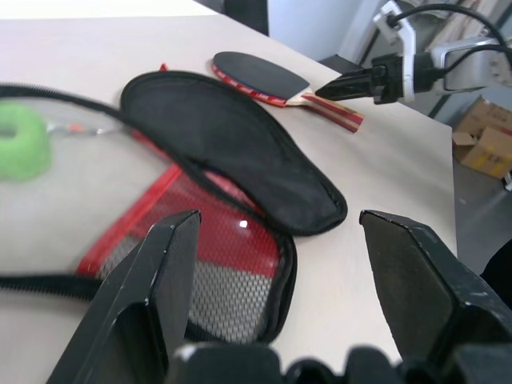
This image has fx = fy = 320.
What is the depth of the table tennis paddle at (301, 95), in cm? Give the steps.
True size ≈ 24.6 cm
Opposite edges: (213, 60), (362, 120)
Apparent size = √((362 - 213)² + (120 - 60)²) = 161 px
Depth = focal length × true size / apparent size = 320 × 24.6 / 161 = 48.9 cm
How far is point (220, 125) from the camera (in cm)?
34.4
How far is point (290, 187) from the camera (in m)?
0.304
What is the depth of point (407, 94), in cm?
38.1
